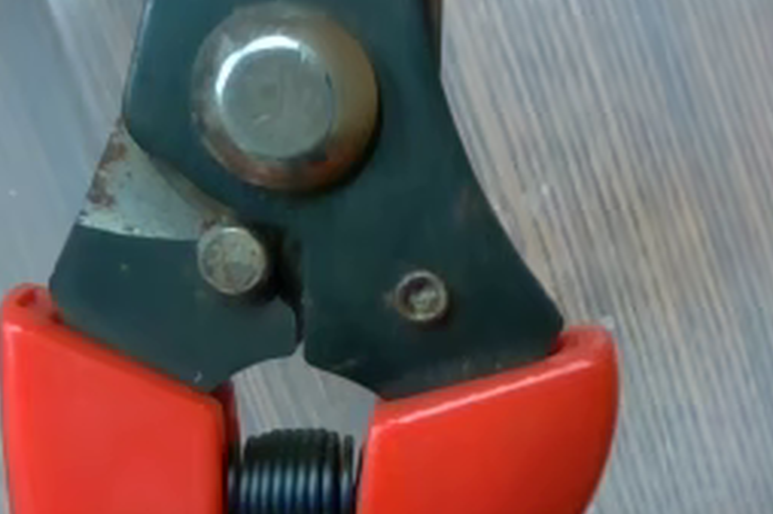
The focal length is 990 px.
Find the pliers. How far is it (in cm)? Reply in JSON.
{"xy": [284, 226], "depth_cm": 7.7}
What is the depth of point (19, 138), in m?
0.23
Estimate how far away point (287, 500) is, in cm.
8.2
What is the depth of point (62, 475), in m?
0.08
